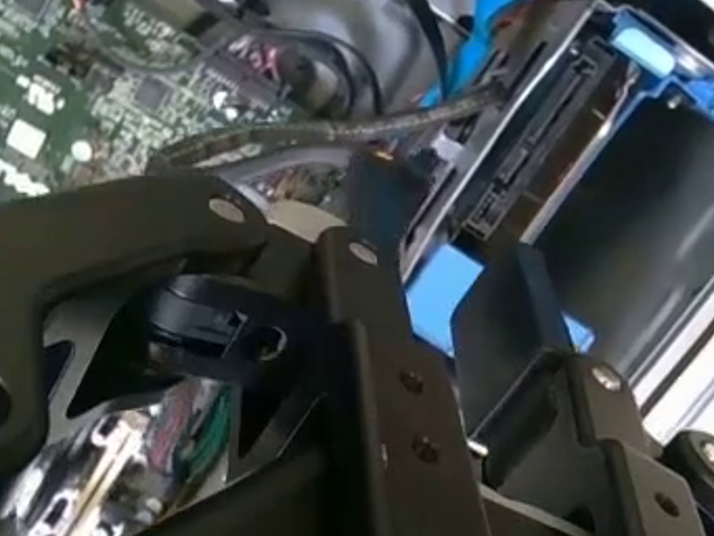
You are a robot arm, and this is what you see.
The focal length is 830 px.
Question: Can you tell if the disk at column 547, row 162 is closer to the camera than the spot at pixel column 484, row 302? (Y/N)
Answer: N

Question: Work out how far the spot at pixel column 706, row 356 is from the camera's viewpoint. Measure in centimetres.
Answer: about 38.7 centimetres

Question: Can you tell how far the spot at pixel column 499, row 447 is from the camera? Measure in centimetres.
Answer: about 12.9 centimetres

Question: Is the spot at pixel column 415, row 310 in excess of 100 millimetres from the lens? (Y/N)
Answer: Y

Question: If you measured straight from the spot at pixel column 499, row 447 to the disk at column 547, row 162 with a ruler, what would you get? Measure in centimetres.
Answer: about 10.9 centimetres

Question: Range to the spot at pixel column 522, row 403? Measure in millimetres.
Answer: about 131 millimetres

